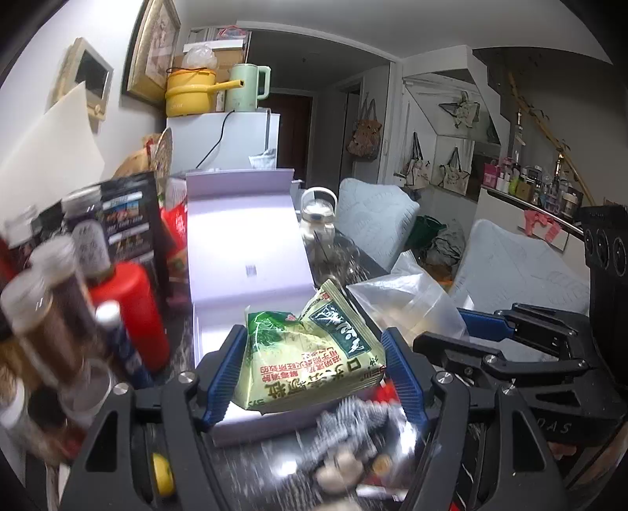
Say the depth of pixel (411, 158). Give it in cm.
around 196.0 centimeters
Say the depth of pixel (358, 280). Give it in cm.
around 59.9 centimeters
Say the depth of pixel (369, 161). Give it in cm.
around 219.8 centimeters
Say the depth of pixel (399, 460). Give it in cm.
around 18.2 centimeters
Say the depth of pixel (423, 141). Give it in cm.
around 192.5 centimeters
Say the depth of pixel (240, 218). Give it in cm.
around 45.3 centimeters
